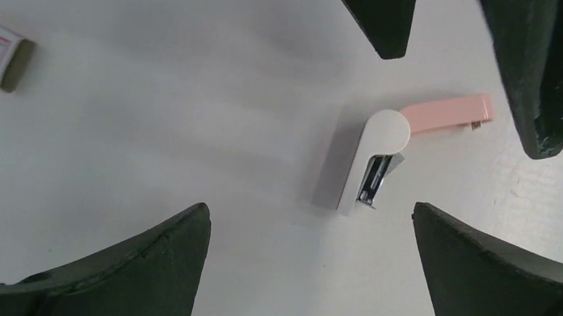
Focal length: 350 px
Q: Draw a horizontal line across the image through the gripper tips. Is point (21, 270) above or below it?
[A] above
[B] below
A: B
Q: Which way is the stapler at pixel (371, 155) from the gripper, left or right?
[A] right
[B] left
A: A
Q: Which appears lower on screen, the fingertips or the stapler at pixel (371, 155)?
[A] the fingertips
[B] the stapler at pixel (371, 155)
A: A
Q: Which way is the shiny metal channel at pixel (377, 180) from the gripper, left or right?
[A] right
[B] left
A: A
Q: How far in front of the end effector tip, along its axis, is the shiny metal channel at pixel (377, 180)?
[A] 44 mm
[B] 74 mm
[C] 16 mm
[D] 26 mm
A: A
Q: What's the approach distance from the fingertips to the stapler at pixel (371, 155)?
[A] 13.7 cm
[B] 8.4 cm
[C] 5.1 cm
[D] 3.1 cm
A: C
